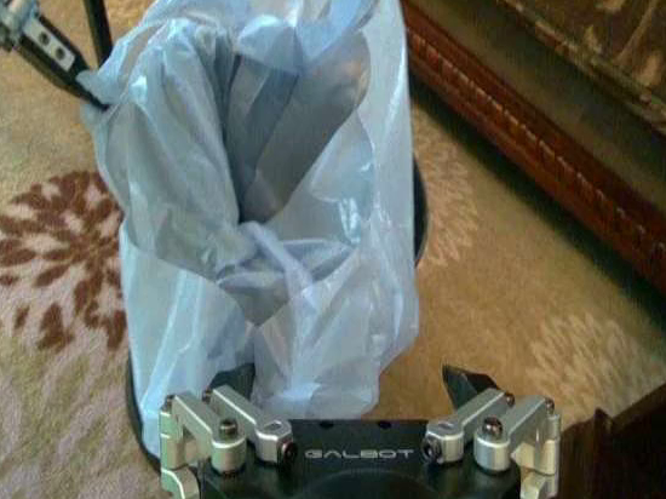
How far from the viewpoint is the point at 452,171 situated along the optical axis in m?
0.851

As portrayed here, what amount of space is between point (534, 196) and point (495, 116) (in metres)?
0.214

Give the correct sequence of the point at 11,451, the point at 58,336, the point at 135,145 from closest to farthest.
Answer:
the point at 135,145 → the point at 11,451 → the point at 58,336

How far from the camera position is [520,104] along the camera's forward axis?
0.763m

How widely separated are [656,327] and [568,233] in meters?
0.214

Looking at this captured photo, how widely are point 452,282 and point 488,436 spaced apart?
1.872ft

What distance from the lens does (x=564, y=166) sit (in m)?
0.749

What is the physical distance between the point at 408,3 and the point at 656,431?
2.252 feet

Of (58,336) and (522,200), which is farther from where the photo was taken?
(522,200)

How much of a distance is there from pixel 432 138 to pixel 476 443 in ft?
2.699

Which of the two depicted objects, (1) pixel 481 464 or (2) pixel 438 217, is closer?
(1) pixel 481 464

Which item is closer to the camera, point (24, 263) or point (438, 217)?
point (24, 263)

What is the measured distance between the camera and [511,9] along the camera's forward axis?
0.650m

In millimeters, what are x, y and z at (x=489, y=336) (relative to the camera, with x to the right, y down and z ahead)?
(253, 105, 641)

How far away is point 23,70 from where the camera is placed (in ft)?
1.910

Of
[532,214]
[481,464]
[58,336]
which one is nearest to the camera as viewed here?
[481,464]

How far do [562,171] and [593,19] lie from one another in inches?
8.81

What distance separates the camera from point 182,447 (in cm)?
14.6

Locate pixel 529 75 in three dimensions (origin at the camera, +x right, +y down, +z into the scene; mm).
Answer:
(368, -244, 740)

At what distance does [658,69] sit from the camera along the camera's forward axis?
0.566 m

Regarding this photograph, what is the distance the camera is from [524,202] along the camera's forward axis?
887 mm

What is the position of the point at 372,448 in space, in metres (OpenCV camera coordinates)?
(0.013, 0.049, 0.130)

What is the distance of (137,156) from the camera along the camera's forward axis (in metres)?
0.234
